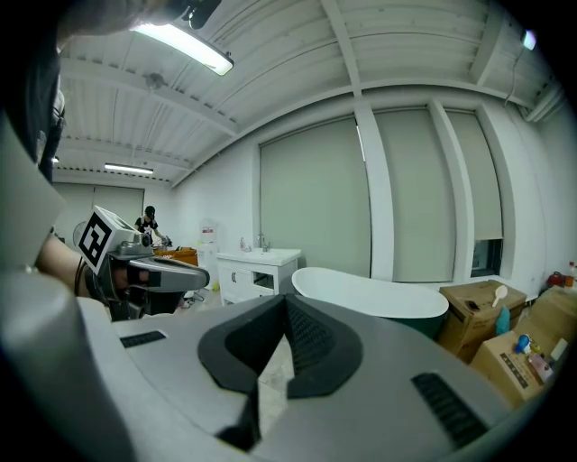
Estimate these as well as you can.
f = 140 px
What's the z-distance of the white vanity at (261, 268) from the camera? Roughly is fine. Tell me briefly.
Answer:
It's roughly 4 ft from the lens.
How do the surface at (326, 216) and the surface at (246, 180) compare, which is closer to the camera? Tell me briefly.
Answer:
the surface at (326, 216)
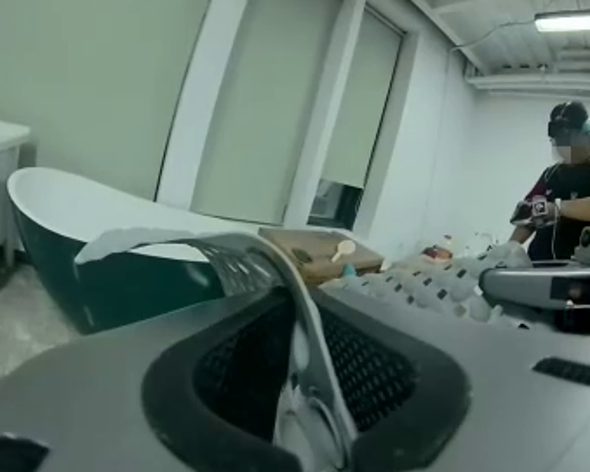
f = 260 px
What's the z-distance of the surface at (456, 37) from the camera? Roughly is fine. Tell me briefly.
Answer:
It's roughly 6 ft from the lens.
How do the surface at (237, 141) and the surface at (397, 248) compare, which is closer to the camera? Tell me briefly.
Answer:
the surface at (237, 141)
